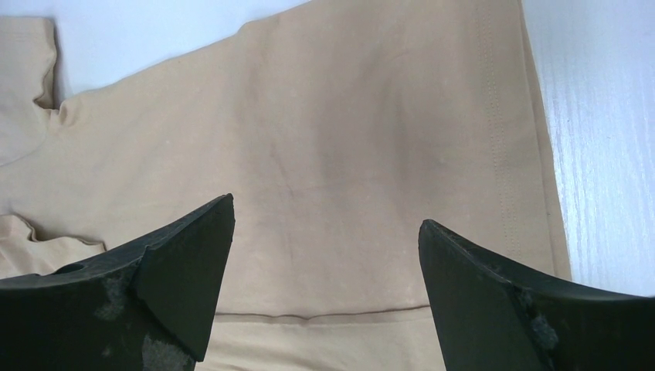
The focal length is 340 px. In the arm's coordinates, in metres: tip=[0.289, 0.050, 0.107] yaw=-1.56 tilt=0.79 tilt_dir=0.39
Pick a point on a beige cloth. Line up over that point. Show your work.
Beige cloth: at (353, 115)
Going straight down, the gripper lands at: (372, 190)
Gap right in the picture ≈ -0.014 m
Gap up in the picture ≈ 0.052 m
Picture right, in the arm's axes = (cos(yaw), sin(yaw)) = (cos(-1.56), sin(-1.56)) = (0.011, -1.000)
Picture up, in the arm's axes = (-sin(yaw), cos(yaw)) = (1.000, 0.011)
Move = gap right · picture right + gap up · picture up = -0.014 · (0.011, -1.000) + 0.052 · (1.000, 0.011) = (0.052, 0.015) m
New position = tip + move = (0.289, 0.050) + (0.052, 0.015) = (0.341, 0.065) m
Length of the move = √(0.052² + 0.015²) = 0.054 m
Lined up before the move (within 0.02 m)? 0.054 ≥ 0.02, so no
